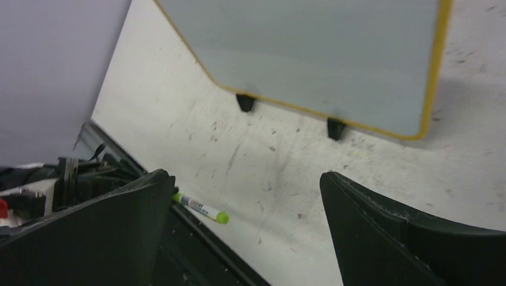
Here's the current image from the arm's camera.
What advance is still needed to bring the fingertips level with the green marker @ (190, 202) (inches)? Approx. 1.9 in.
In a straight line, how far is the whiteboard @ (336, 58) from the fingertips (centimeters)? Approx. 13.3 cm.
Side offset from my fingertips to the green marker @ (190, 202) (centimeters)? Left 6.2 cm.
